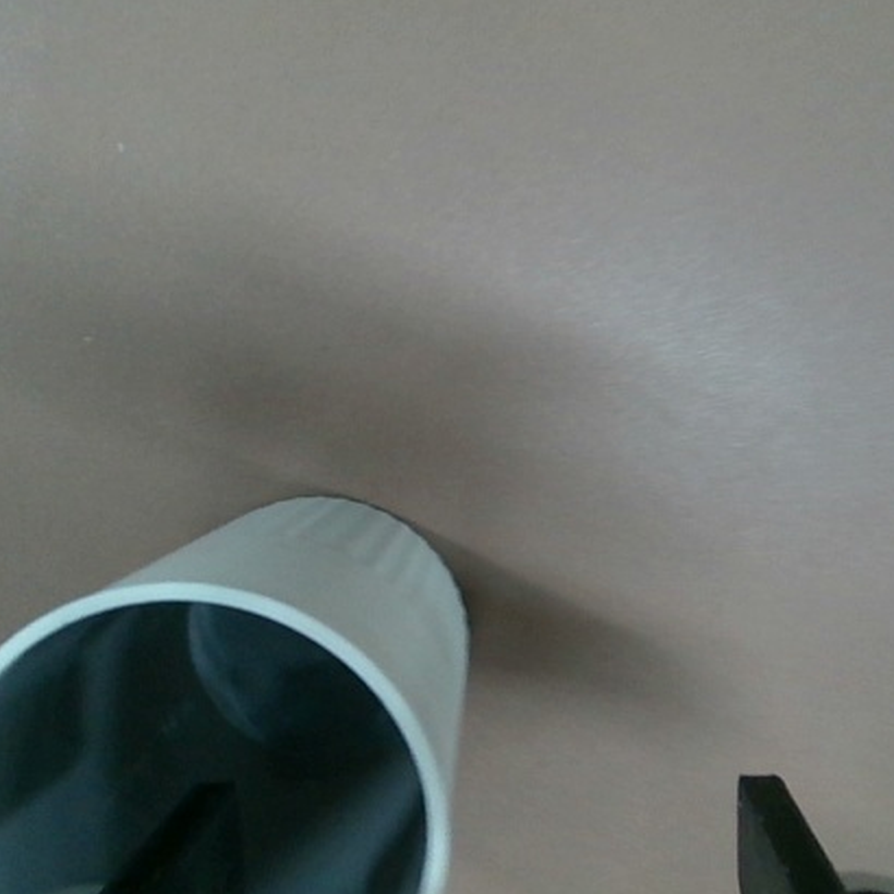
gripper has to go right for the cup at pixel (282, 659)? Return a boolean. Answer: false
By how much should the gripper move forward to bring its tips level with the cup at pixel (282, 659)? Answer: About 5.1 cm.
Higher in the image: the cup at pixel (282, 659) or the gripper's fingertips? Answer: The cup at pixel (282, 659).
